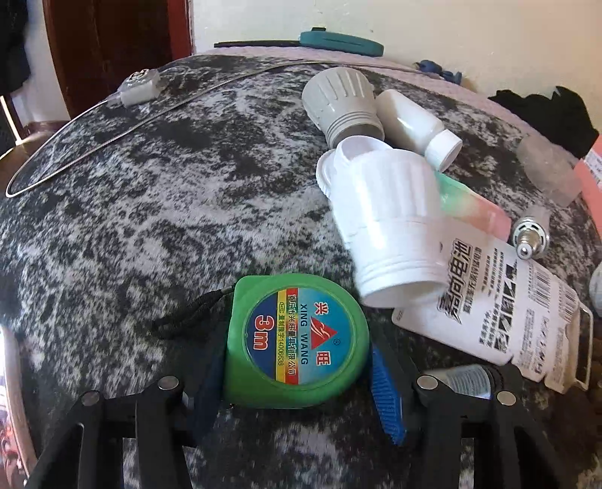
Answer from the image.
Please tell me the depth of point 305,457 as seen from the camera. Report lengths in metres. 0.079
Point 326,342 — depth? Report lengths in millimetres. 88
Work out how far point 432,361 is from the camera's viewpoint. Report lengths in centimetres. 10.3
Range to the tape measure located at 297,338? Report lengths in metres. 0.088
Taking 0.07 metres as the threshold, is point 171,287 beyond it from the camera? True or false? true
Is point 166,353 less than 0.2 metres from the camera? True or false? true
